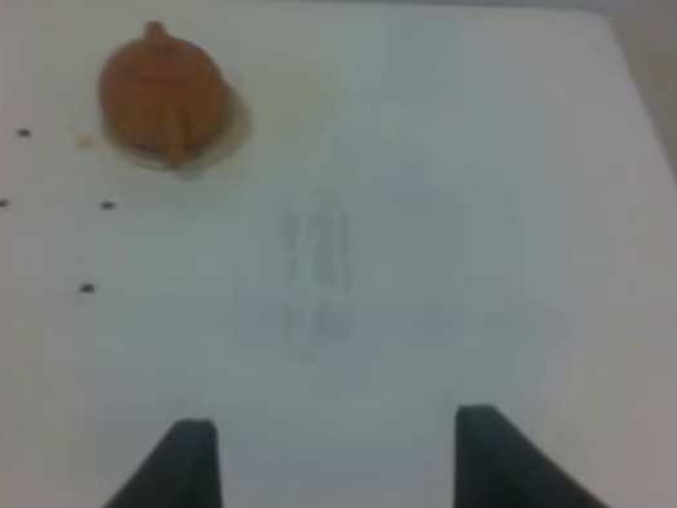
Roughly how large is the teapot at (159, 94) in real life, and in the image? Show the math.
Physical size ≈ 9.0 cm
Edge pixels: (116, 51), (207, 142)
Size in pixels = sqrt((207 - 116)^2 + (142 - 51)^2) = 129 px
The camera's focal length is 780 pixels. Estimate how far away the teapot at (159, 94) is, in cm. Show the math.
Distance from the camera = focal length * physical size / size in pixels = 780 * 9.0 / 129 = 54.4 cm
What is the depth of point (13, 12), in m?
0.682
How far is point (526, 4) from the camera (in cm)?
78.3
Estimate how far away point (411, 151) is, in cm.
57.2
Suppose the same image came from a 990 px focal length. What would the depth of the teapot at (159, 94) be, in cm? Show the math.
Distance from the camera = focal length * physical size / size in pixels = 990 * 9.0 / 129 = 69.1 cm
